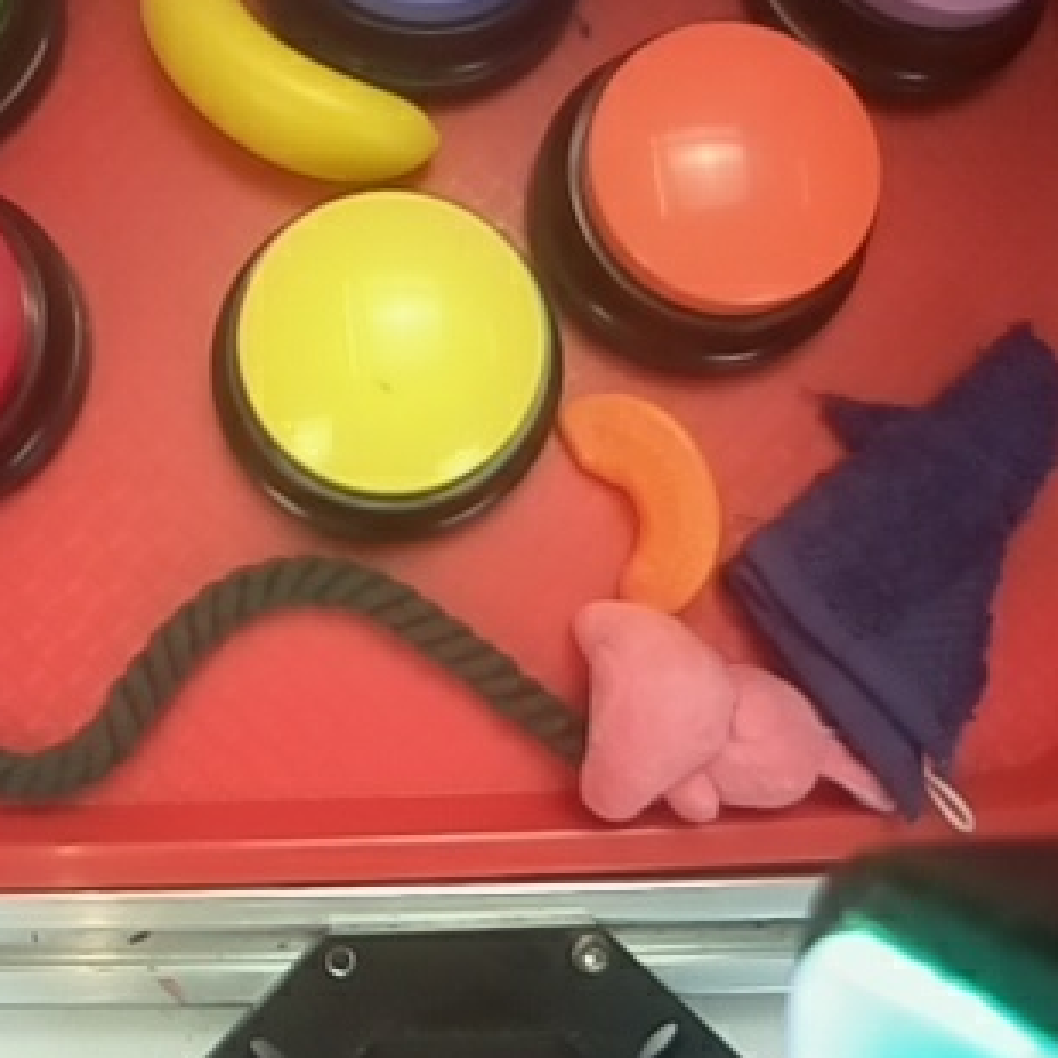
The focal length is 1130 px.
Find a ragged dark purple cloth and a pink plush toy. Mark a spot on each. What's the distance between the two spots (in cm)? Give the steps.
Ragged dark purple cloth: at (909, 563), depth ≈ 27.3 cm
Pink plush toy: at (686, 727), depth ≈ 25.9 cm
Difference across the image ≈ 7.1 cm
Depth difference = 27.3 − 25.9 = 1.4 cm
Total distance = √(difference across the image² + depth difference²) = √(7.1² + 1.4²) = 7.2 cm
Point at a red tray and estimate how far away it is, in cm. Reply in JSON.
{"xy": [364, 785], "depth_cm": 29.1}
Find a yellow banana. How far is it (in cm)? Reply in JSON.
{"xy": [275, 66], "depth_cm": 27.9}
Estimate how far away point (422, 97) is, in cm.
29.2
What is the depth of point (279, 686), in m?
0.290
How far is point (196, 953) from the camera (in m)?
0.287
